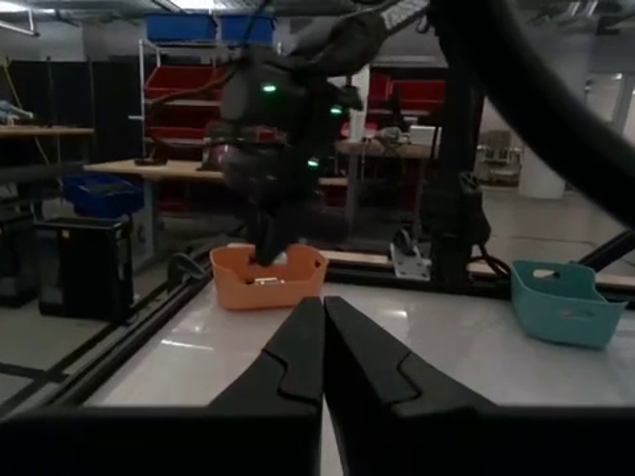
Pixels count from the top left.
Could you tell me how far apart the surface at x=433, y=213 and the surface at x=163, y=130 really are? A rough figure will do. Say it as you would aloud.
Eleven feet
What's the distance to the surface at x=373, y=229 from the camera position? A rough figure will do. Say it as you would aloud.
Eleven feet
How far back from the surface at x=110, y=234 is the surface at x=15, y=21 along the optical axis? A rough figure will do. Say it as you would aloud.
Seven feet
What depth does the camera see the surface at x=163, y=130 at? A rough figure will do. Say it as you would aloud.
Twelve feet
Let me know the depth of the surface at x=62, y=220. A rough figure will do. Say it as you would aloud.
Eight feet
